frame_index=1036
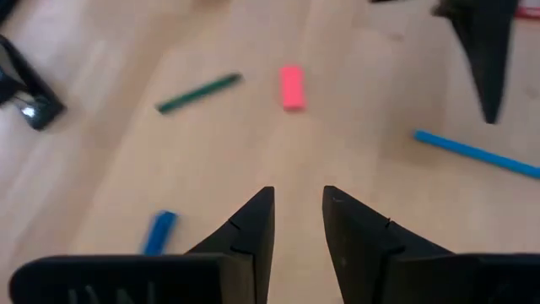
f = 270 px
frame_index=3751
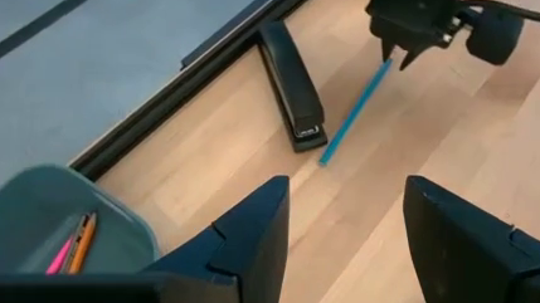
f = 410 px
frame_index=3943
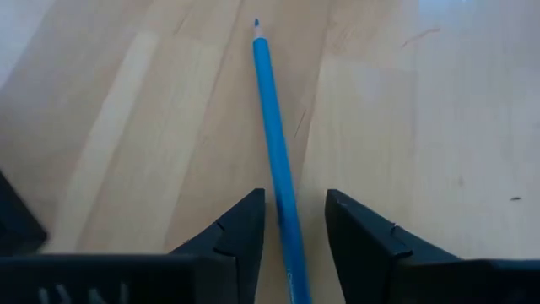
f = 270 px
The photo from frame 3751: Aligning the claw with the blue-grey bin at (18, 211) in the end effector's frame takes 9.9 inches to the left and 4.8 inches down.
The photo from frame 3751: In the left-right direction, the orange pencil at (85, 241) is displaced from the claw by 8.4 inches to the left.
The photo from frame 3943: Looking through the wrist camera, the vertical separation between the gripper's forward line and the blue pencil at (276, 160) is 0.7 inches up.
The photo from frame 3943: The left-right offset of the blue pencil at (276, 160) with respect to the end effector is 0.3 inches to the left.
